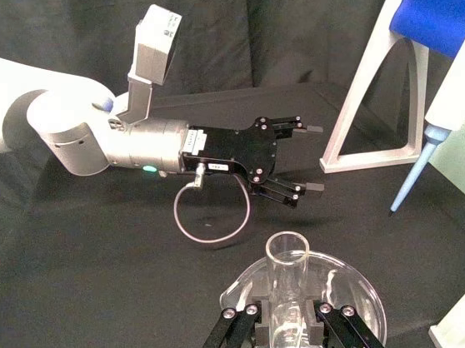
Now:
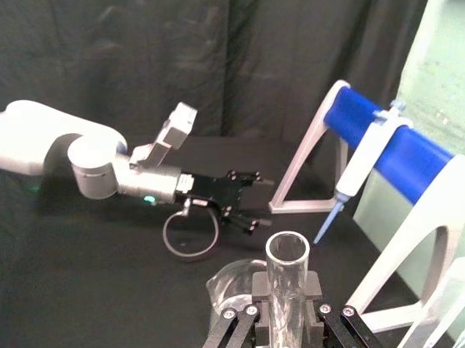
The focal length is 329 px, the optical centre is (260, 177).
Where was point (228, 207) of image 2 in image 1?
[258, 170]
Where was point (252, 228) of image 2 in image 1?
[296, 197]
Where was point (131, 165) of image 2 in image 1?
[111, 122]
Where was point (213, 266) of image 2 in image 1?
[248, 252]
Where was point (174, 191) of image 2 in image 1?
[180, 155]
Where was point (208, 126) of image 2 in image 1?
[235, 75]
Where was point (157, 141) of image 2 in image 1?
[130, 75]
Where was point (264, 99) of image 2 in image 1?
[301, 31]
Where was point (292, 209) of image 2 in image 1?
[352, 165]
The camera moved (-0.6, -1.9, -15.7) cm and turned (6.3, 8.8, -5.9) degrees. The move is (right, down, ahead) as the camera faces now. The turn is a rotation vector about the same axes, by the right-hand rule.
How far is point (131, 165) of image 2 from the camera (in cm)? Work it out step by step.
Same point in image 1: (111, 122)
Lens distortion: small
With the camera's turn undone = (111, 122) rotated by (-6.3, -8.8, 5.9) degrees = (53, 137)
Parallax in x = 53 - 131 = -78 px
Pixels from centre = 53 - 260 = -207 px
Depth = (focal length × move right - pixels from centre × move ahead) / parallax = (329 × (-0.6) - (-207) × (-15.7)) / (-78) = (-197.4 - 3249.9) / (-78) = -3447.3 / (-78) = 44.2 cm
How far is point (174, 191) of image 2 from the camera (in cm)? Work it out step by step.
Same point in image 1: (180, 155)
Lens distortion: small
With the camera's turn undone = (180, 155) rotated by (-6.3, -8.8, 5.9) degrees = (125, 180)
Parallax in x = 125 - 174 = -49 px
Pixels from centre = 125 - 260 = -135 px
Depth = (focal length × move right - pixels from centre × move ahead) / parallax = (329 × (-0.6) - (-135) × (-15.7)) / (-49) = (-197.4 - 2119.5) / (-49) = -2316.9 / (-49) = 47.3 cm
